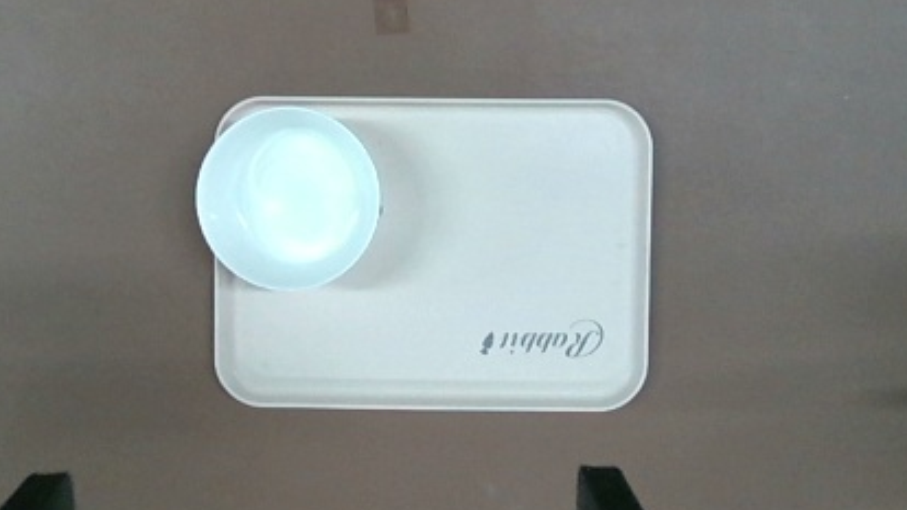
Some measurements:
How far left/right must the TCP travel to sit in line with the bowl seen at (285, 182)?
[a] left 0.058 meters
[b] right 0.058 meters
a
What's the vertical misalignment between the gripper heading and the bowl, seen in the wrist cam in metres?
up 0.013 meters
Which way should I jog the tool to line it up with the tray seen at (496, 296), left or right?
[a] left
[b] right
b
